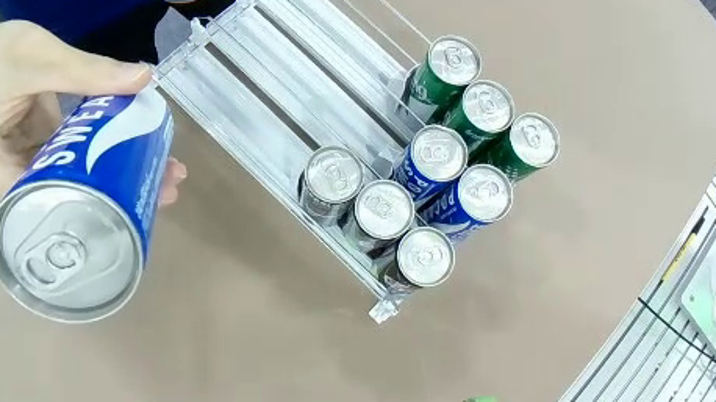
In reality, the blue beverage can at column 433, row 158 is 4.7 cm wide.
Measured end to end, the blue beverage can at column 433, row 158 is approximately 6.6 cm.
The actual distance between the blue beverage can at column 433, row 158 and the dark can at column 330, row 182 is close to 9.1 cm.
